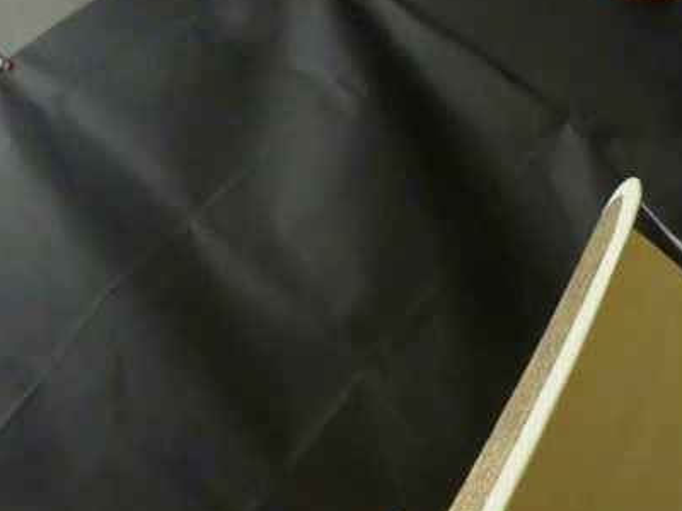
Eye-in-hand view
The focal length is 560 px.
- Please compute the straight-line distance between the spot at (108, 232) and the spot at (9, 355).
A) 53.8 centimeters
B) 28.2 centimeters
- B
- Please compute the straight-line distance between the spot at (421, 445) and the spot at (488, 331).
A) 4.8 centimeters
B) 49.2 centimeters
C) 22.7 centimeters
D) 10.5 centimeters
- C
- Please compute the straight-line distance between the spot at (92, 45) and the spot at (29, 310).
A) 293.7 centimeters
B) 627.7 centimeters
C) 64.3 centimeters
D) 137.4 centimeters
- C
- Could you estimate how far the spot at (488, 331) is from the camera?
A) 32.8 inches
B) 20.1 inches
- A
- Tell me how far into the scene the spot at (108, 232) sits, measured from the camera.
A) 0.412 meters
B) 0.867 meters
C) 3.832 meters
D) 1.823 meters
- B
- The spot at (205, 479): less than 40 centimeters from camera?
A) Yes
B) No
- B
